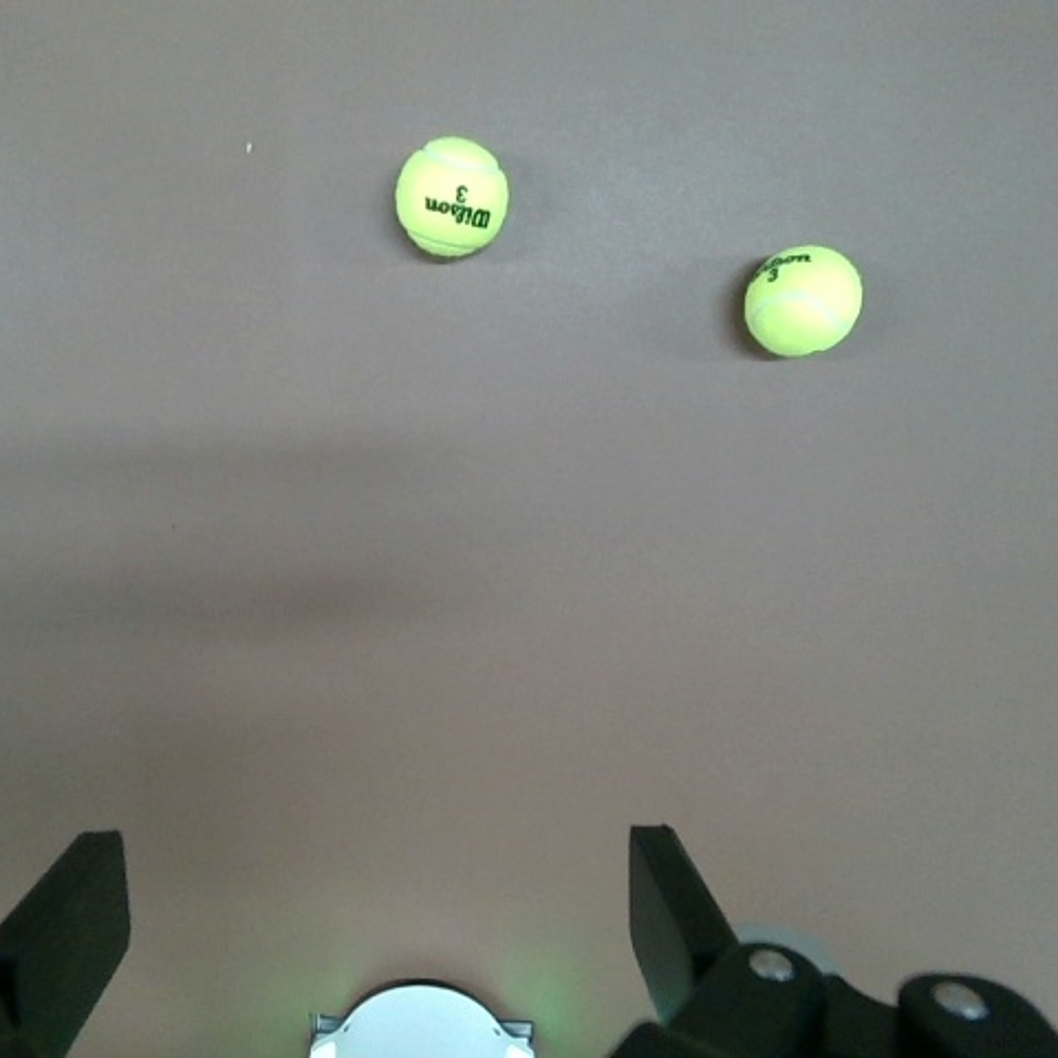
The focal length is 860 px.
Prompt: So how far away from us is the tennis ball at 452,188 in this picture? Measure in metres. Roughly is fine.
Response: 0.50 m.

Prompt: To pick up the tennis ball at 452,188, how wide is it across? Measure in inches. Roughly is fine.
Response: It's about 3 in across.

